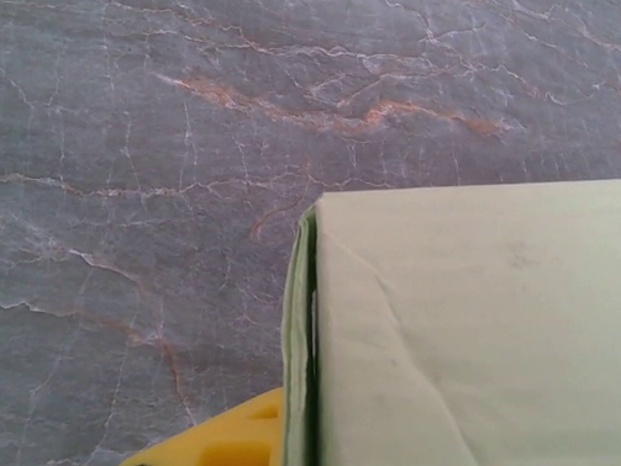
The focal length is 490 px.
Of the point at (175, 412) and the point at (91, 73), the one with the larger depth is the point at (91, 73).
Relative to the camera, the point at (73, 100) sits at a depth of 0.18 metres.
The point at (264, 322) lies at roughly 0.18 metres from the camera.
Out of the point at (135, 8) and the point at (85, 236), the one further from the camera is the point at (135, 8).
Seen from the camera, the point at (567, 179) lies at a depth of 0.27 metres.
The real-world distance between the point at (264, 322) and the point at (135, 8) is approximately 0.14 metres.
